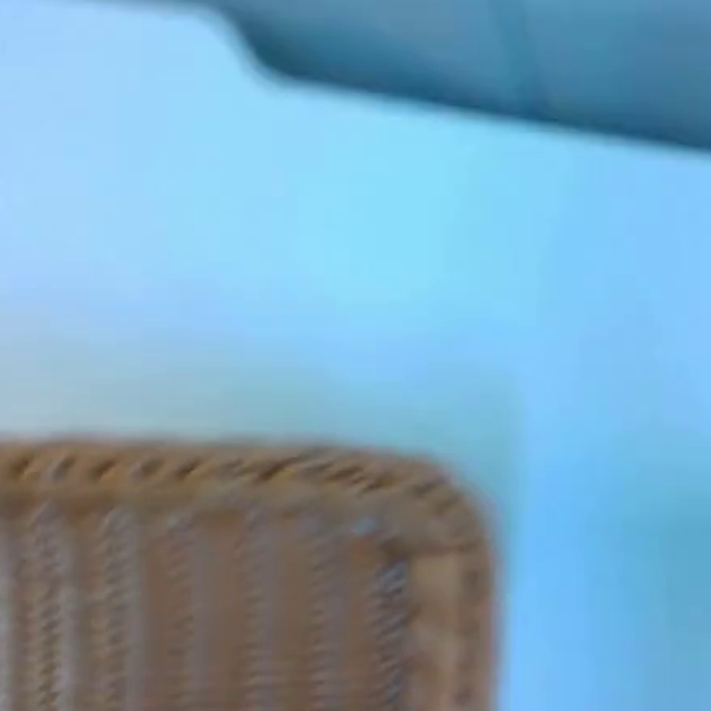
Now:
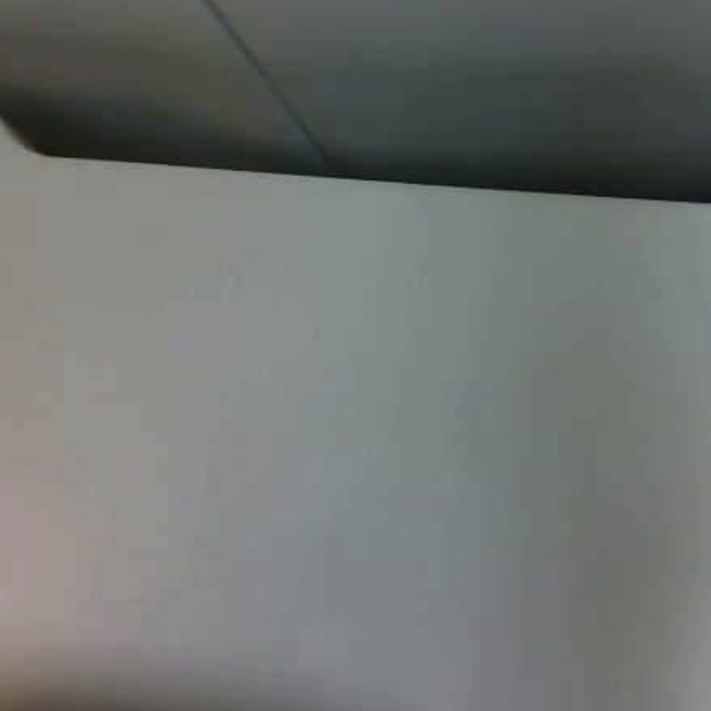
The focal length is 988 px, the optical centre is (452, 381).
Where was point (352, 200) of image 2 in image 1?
[599, 156]
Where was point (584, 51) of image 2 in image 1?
out of view
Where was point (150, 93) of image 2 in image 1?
[390, 28]
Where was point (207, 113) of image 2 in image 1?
[442, 54]
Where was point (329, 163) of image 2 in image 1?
[553, 118]
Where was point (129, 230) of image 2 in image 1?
[363, 165]
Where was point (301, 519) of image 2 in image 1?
[516, 479]
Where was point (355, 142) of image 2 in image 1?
[589, 98]
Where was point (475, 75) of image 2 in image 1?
out of view
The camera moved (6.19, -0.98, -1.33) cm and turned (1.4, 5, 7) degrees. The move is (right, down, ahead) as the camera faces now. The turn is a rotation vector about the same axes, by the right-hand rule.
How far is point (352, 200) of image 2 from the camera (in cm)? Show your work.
Match in image 1: (599, 156)
Lens distortion: small
Without the rotation = (599, 156) rotated by (-1.4, -5, -7) degrees = (485, 172)
Parallax in x = 485 - 352 = 133 px
Pixels from centre = 485 - 452 = 33 px
Depth = (focal length · move right - pixels from centre · move ahead) / parallax = (988 · 6.19 - 33 · (-1.33)) / 133 = (6115.72 - (-43.89)) / 133 = 6159.61 / 133 = 46.3 cm
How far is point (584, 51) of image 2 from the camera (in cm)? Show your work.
Match in image 1: out of view, so can't triangulate
Depth ≈ 43.4 cm
